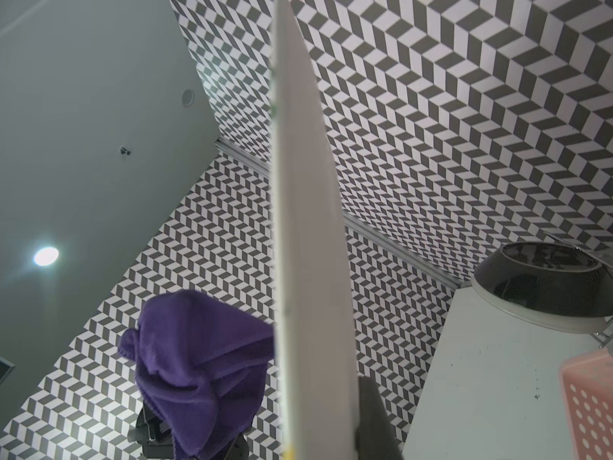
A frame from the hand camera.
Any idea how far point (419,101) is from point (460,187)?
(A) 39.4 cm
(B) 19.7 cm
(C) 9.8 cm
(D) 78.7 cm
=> (B) 19.7 cm
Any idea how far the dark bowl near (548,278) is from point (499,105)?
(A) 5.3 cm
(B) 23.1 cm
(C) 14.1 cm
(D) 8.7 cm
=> (B) 23.1 cm
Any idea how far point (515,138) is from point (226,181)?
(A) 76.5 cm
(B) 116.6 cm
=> (A) 76.5 cm
